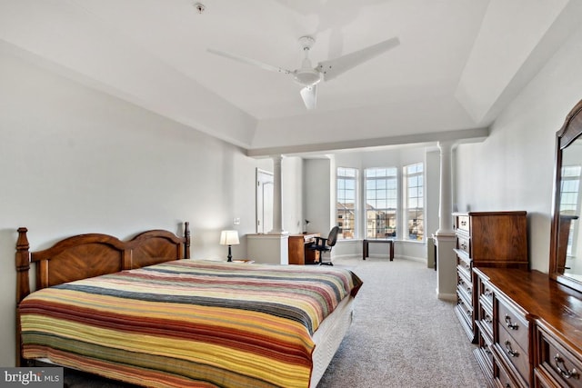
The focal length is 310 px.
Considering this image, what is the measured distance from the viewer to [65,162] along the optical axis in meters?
2.76

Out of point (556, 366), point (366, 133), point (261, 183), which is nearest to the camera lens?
point (556, 366)

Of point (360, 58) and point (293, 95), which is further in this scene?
point (293, 95)

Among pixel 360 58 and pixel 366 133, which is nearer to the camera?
pixel 360 58

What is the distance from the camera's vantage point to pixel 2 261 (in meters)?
2.33

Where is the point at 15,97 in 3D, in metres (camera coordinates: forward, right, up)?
(2.43, -2.15, 0.75)

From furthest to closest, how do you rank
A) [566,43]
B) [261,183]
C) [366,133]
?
[261,183] > [366,133] > [566,43]

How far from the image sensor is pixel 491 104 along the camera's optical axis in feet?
11.0

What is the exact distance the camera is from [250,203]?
230 inches

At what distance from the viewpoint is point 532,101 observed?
8.89ft

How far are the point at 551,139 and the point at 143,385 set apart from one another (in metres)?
3.26

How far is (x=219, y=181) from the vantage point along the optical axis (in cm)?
491

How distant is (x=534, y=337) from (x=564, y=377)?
27 cm

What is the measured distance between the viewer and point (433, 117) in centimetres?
434

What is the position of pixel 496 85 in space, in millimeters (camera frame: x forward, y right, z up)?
(2992, 1970, 1040)

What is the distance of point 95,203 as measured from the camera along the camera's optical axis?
3.01 m

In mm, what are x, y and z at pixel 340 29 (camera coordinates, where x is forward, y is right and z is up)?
(2574, 410, 1360)

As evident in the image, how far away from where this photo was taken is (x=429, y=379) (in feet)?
7.81

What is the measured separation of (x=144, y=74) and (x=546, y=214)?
12.3 ft

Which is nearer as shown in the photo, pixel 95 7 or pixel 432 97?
pixel 95 7

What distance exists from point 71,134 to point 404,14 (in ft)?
9.87

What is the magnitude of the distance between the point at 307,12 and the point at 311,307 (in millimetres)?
2128

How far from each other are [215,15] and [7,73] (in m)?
1.65
